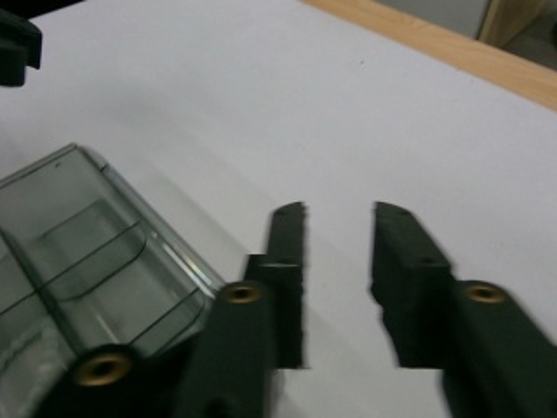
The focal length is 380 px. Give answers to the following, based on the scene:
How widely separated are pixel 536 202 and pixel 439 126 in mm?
91

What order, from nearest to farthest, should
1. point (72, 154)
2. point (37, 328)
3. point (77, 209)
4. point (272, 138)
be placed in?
point (37, 328)
point (72, 154)
point (77, 209)
point (272, 138)

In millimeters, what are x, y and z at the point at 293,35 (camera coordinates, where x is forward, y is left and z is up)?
(387, -16, 178)

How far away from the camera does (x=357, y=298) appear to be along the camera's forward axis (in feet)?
0.677

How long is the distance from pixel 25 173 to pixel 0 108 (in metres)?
0.167

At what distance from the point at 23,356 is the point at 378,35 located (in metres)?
0.384

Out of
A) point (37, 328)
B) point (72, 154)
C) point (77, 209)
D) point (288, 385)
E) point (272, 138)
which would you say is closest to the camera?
point (288, 385)

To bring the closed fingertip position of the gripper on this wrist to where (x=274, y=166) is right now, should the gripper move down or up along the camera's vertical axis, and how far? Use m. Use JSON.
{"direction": "up", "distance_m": 0.039}

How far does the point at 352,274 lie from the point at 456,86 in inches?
8.20

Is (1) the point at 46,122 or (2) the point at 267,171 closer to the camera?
(2) the point at 267,171

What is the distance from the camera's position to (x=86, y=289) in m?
0.221

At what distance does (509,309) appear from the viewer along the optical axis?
0.209 feet

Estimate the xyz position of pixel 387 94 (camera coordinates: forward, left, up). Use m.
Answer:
(0.315, -0.093, 0.097)

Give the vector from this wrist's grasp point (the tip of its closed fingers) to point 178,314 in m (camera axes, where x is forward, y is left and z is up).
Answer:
(0.098, 0.071, -0.049)

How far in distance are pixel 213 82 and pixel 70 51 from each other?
16.6cm

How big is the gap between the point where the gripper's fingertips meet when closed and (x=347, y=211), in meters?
0.135

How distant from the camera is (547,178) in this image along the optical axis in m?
0.247

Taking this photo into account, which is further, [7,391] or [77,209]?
[77,209]

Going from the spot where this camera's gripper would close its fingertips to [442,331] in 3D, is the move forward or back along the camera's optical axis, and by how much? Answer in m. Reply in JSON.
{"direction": "back", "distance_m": 0.038}

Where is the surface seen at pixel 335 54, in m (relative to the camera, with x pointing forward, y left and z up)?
(0.360, -0.055, 0.148)

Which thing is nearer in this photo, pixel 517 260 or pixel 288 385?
pixel 288 385

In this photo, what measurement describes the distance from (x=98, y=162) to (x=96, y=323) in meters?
0.089

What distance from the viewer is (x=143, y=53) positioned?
0.385 m

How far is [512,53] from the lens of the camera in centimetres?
136.0

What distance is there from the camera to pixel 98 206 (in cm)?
26.2

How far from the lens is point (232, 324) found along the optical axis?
6.3 centimetres

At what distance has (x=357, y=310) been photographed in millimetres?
202
